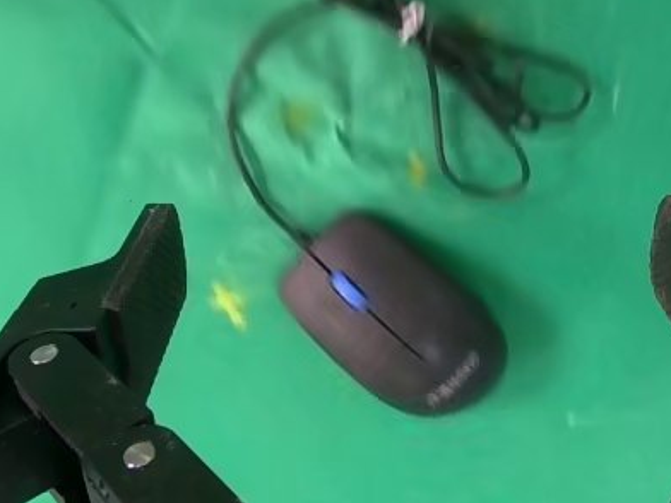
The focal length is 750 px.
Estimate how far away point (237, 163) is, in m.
0.32
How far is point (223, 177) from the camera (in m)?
0.32
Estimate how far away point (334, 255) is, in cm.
32.5
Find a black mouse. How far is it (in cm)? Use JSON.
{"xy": [397, 320], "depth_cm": 33.0}
